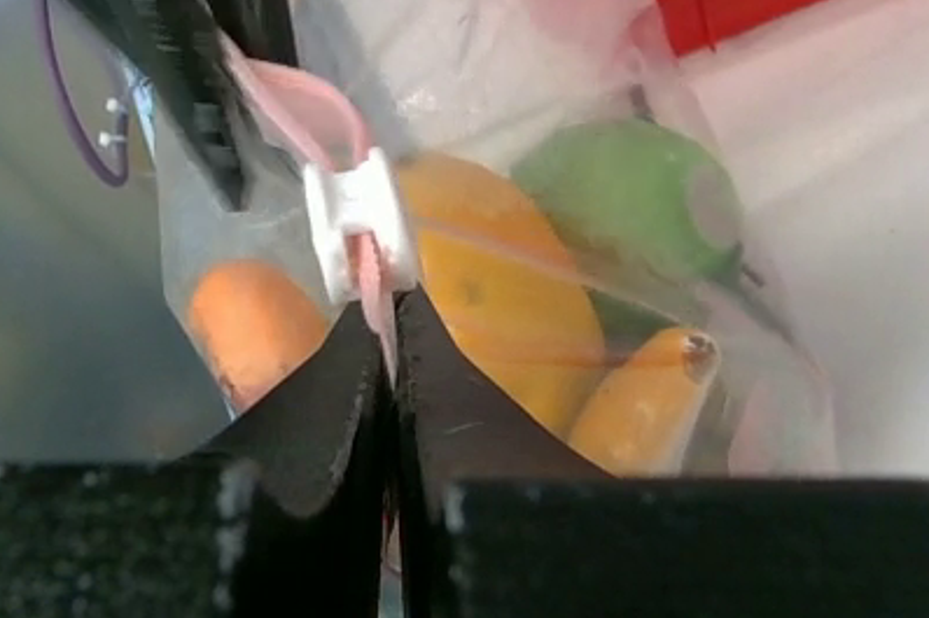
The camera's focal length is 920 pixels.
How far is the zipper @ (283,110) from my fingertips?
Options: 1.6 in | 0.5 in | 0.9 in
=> 1.6 in
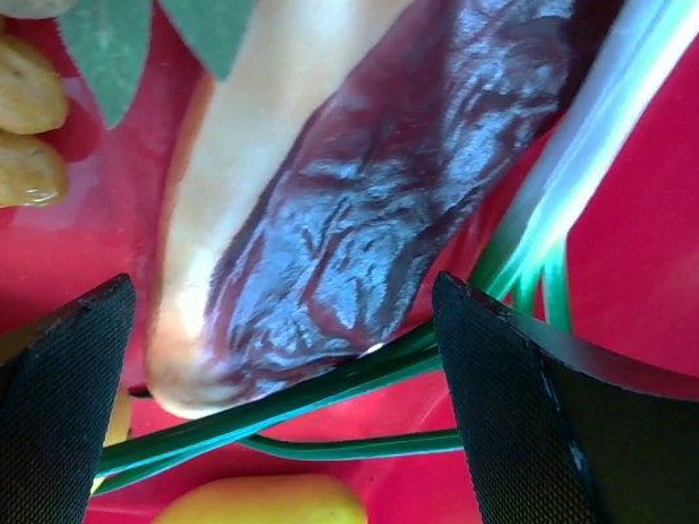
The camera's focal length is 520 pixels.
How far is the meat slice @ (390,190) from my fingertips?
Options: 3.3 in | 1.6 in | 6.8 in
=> 1.6 in
